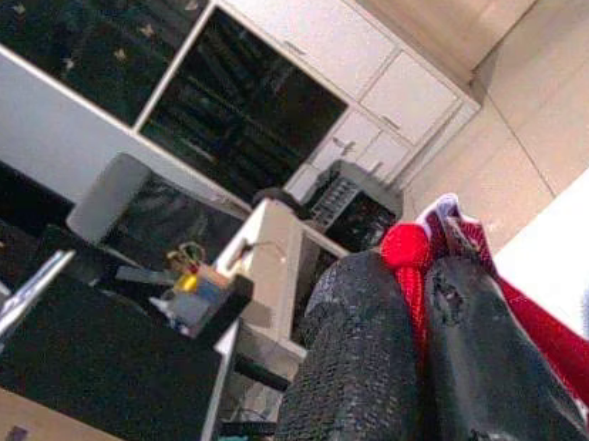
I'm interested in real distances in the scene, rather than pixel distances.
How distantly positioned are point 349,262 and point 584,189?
1.604 ft

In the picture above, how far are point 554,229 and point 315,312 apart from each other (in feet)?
1.618

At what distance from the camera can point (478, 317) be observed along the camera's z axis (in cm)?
6.6

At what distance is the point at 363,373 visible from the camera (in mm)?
61

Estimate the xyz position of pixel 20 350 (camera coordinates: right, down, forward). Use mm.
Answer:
(-455, 219, 1007)

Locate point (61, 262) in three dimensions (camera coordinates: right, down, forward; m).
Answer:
(-0.460, 0.086, 1.199)

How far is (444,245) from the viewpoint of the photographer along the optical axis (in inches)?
3.56

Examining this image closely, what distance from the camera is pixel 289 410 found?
0.062 metres

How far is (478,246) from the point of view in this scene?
0.092 m

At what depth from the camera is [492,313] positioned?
6.6 cm

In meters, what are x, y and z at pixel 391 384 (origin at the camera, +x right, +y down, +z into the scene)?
(0.010, 0.018, 0.060)

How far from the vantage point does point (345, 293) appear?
7.6 centimetres

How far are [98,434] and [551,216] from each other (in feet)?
2.691

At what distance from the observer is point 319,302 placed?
0.079m

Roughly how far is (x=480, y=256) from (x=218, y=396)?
110.7cm

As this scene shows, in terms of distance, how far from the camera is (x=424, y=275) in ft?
0.274
